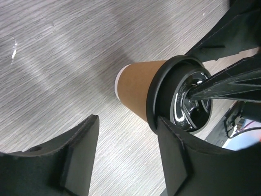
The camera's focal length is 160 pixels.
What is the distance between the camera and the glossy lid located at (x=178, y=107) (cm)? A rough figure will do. It's about 15 cm away.
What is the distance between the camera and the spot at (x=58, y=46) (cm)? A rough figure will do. It's about 17 cm away.
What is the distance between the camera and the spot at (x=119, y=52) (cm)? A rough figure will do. It's about 21 cm away.
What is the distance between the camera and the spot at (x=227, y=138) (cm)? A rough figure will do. It's about 50 cm away.
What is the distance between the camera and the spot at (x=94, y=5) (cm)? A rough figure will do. It's about 18 cm away.
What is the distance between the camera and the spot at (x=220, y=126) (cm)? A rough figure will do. It's about 45 cm away.
